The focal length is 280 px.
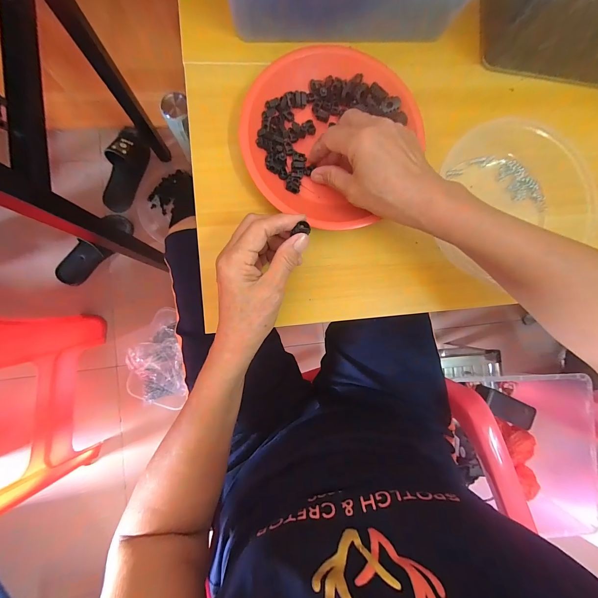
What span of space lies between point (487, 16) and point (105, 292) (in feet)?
3.114

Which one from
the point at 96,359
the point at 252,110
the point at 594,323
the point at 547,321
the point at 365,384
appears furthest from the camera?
the point at 96,359

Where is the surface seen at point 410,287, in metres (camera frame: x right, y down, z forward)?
(0.133, -0.014, 0.336)

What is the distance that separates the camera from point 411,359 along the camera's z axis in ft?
1.469

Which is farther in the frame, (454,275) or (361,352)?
(361,352)

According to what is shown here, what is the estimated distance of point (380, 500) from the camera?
0.774 feet

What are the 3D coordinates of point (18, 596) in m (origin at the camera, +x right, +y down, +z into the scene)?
(-0.749, 0.795, 0.749)

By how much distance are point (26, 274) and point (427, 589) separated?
103.5 centimetres

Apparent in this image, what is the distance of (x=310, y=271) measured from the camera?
316 millimetres

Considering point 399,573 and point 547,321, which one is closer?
point 399,573

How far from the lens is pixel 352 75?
0.313 metres

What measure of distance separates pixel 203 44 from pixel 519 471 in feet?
2.965

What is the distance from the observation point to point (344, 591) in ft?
0.549

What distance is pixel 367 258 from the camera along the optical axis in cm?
32.8

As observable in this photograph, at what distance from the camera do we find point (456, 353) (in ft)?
2.809

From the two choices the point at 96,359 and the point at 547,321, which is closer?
the point at 547,321

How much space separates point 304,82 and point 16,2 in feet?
1.184

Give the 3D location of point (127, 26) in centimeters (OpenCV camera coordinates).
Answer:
(-32.0, -51.0, 52.5)

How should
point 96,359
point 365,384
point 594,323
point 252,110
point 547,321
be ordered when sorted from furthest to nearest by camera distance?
point 96,359
point 365,384
point 252,110
point 547,321
point 594,323

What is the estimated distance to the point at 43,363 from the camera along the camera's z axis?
0.600m

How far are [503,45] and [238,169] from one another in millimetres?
330

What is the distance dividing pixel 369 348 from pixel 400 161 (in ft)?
0.950

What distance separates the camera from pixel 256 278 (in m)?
0.248
